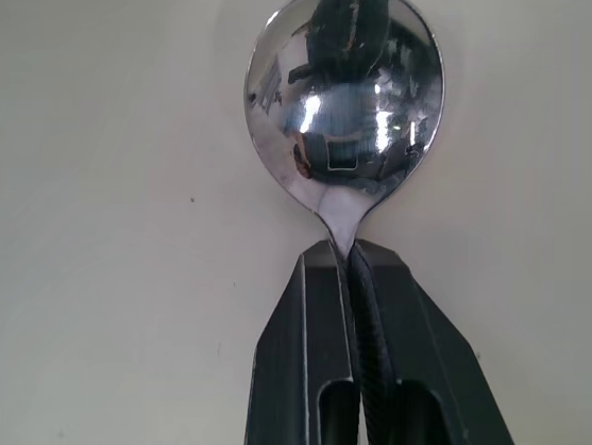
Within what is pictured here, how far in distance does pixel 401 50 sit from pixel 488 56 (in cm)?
3.0

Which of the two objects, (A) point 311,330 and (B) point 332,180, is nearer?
(A) point 311,330

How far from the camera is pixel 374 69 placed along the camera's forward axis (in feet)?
0.315

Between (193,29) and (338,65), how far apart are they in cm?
4.8

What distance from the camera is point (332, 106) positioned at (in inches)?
3.80

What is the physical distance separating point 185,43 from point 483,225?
94 millimetres

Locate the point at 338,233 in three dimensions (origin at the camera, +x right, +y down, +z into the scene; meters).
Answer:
(0.010, 0.003, 0.096)

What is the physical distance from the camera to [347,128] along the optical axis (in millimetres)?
97

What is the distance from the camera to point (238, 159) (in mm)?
113

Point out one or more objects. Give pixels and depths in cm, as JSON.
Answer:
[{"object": "metal spoon", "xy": [345, 98], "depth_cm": 9.6}]

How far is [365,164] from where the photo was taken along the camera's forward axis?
9.7 centimetres

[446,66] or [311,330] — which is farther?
[446,66]

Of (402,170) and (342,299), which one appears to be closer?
(342,299)

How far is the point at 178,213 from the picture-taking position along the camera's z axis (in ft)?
0.371

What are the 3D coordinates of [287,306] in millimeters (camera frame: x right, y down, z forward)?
(-1, 14, 71)

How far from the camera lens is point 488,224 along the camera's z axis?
4.22 inches

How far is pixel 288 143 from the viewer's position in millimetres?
98
